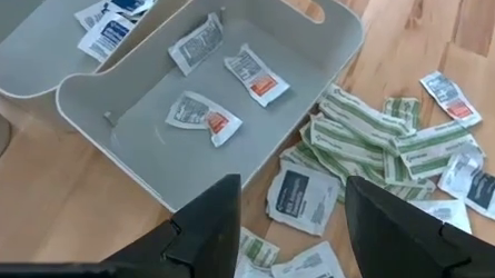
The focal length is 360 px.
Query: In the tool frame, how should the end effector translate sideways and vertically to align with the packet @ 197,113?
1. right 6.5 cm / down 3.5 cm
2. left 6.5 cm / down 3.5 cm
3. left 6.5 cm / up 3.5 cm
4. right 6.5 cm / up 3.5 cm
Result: 2
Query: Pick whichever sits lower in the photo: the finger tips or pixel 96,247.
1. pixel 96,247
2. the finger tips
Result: 1
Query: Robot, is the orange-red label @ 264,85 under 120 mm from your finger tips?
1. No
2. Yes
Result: 1
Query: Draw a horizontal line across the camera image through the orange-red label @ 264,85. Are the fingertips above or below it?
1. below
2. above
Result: 1
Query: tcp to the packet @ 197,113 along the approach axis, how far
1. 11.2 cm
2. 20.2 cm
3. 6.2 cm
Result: 2
